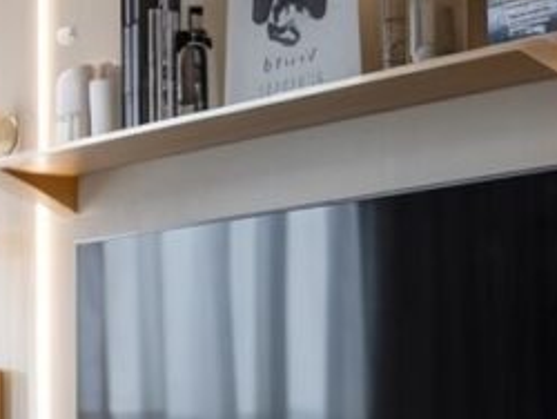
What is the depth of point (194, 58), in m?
4.422
